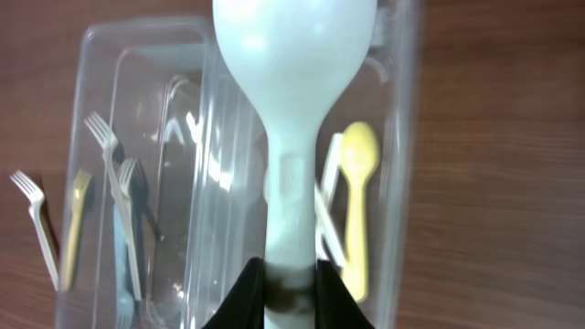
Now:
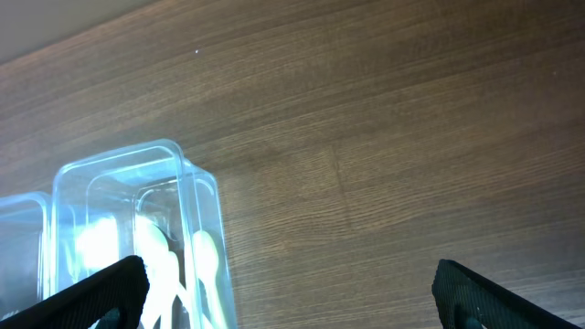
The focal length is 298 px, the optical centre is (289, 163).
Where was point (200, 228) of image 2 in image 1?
[360, 120]
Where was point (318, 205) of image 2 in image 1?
[535, 129]
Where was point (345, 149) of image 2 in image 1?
out of view
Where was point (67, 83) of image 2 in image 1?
out of view
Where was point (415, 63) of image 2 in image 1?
out of view
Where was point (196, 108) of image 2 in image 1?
out of view
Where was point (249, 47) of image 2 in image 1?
out of view
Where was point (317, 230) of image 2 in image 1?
[522, 162]
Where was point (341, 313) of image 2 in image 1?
[522, 269]
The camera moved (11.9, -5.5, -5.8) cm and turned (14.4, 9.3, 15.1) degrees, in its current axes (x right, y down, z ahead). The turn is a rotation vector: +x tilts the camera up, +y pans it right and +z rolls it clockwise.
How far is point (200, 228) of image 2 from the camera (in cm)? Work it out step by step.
In image 1: (360, 120)
Lens distortion: small
Corrected for the turn = (360, 120) rotated by (-14.4, -9.3, -15.1) degrees = (307, 185)
Disparity in x = 307 − 200 = 107 px
Pixels from centre = 307 − 289 = 18 px
Depth = (focal length × move right − pixels from centre × move ahead) ÷ disparity = (298 × 11.9 − 18 × (-5.8)) ÷ 107 = (3546.2 − (-104.4)) ÷ 107 = 3650.6 ÷ 107 = 34.1 cm
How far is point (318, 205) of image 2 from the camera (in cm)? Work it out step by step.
In image 1: (535, 129)
Lens distortion: small
Corrected for the turn = (535, 129) rotated by (-14.4, -9.3, -15.1) degrees = (454, 154)
Disparity in x = 454 − 318 = 136 px
Pixels from centre = 454 − 289 = 165 px
Depth = (focal length × move right − pixels from centre × move ahead) ÷ disparity = (298 × 11.9 − 165 × (-5.8)) ÷ 136 = (3546.2 − (-957)) ÷ 136 = 4503.2 ÷ 136 = 33.1 cm
